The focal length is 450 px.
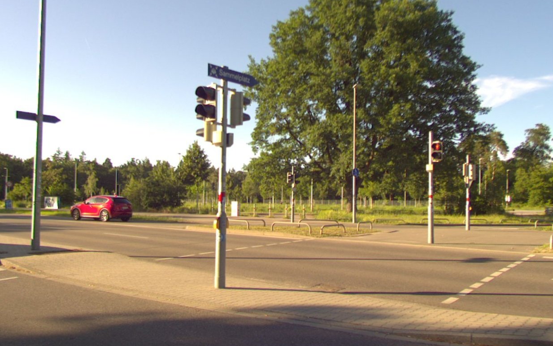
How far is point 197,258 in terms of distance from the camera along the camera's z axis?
10.6m

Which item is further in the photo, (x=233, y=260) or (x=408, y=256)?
(x=408, y=256)

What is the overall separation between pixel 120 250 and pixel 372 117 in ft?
88.2

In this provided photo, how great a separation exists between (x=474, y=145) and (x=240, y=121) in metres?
34.9

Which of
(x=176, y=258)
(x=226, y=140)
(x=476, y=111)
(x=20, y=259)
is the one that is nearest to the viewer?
(x=226, y=140)

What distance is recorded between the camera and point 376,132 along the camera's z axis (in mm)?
37357

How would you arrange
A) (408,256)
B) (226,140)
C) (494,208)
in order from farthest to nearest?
1. (494,208)
2. (408,256)
3. (226,140)

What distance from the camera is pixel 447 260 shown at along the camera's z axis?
1057cm

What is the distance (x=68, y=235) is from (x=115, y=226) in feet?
20.9

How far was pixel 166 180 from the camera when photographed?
139ft

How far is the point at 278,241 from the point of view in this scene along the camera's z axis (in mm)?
15203

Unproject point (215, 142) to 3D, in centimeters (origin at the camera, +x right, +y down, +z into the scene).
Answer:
(-97, -47, 703)

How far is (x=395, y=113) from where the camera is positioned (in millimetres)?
32727

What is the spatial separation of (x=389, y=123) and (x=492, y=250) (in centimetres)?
2119

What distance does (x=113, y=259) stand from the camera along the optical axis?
970 centimetres

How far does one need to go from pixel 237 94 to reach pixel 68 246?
28.9 feet

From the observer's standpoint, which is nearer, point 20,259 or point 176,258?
point 20,259

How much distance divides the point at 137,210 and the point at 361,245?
17.5 meters

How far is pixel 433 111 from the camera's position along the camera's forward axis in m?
36.7

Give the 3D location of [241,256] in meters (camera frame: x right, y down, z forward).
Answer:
(-0.86, 1.99, 10.87)

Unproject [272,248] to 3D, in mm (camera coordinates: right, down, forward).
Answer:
(-115, 2075, 12515)

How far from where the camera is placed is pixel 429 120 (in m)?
36.8

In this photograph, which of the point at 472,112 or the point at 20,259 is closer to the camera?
the point at 20,259
